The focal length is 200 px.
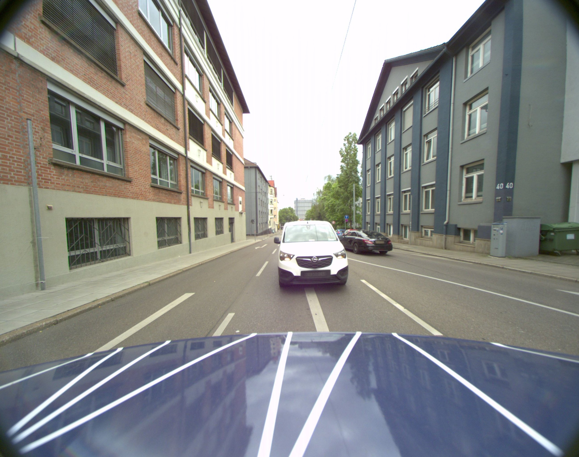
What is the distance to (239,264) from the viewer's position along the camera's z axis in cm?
1019

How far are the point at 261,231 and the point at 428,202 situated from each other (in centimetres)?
3303

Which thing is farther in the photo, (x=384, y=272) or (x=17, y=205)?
(x=384, y=272)

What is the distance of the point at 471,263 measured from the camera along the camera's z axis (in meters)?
9.47

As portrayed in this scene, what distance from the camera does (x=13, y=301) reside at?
4724 millimetres

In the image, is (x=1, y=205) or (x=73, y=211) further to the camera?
(x=73, y=211)

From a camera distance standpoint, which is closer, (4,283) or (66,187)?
(4,283)

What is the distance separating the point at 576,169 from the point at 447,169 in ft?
16.6

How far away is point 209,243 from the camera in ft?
52.8

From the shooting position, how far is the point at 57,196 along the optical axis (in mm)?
5652

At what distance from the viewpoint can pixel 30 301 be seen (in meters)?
4.81

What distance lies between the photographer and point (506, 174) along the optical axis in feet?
32.0

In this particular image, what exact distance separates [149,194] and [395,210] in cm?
1997

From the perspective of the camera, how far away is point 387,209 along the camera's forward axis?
22.2 m

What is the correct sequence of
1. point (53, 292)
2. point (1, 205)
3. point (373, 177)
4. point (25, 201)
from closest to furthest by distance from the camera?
1. point (1, 205)
2. point (25, 201)
3. point (53, 292)
4. point (373, 177)

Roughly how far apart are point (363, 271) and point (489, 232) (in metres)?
8.43

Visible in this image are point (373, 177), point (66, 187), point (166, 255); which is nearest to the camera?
point (66, 187)

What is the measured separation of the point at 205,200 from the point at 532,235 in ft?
61.5

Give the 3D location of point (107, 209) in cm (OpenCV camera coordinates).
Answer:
(-647, -74, 719)

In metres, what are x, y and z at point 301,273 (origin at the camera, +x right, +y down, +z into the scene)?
(0.25, 0.99, 4.68)

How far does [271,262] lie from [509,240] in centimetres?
1142

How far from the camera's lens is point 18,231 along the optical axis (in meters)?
4.83

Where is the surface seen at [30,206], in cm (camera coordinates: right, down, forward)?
(-627, -57, 491)
